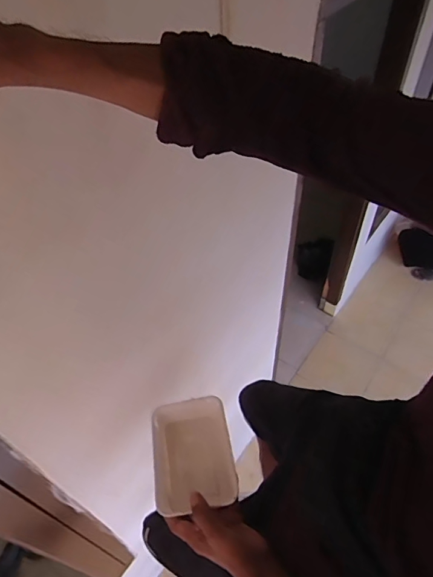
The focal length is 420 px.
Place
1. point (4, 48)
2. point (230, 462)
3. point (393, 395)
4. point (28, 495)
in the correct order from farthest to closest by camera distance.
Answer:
point (393, 395) → point (28, 495) → point (230, 462) → point (4, 48)

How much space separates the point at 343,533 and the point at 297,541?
5.5 centimetres

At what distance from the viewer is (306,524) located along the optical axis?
0.46 metres

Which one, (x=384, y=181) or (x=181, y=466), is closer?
(x=384, y=181)

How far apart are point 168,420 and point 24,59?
1.776ft

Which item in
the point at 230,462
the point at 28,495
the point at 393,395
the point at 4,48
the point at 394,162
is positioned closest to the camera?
the point at 4,48

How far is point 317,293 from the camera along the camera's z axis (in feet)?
9.55

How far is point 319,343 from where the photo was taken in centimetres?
261.2

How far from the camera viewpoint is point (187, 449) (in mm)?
657

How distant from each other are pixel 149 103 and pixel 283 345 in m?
2.40

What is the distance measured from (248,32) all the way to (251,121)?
3.589 ft

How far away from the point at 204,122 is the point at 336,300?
2.52m

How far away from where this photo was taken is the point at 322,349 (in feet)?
8.55

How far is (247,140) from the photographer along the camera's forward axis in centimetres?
34.3

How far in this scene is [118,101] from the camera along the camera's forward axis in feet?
1.09

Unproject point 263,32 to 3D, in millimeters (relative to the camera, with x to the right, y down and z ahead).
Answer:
(139, -759, 1234)

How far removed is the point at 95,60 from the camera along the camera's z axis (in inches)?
11.66

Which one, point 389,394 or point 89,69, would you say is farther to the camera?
point 389,394

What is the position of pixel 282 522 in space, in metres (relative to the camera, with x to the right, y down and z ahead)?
(0.076, 0.268, 0.478)

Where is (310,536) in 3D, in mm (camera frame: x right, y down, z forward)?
(103, 271, 454)

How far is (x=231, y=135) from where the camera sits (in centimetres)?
34.2

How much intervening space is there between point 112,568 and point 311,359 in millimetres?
1583
